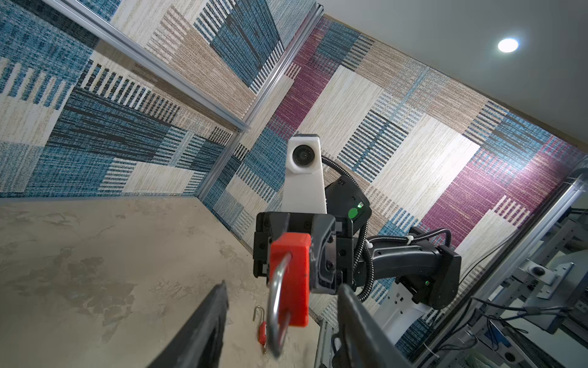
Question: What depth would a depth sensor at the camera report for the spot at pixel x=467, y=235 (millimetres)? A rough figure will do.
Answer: around 687 millimeters

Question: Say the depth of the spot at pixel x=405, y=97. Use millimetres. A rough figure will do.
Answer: around 752 millimeters

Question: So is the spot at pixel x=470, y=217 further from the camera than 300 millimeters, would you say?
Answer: yes

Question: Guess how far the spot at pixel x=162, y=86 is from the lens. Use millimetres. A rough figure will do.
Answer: around 570 millimeters

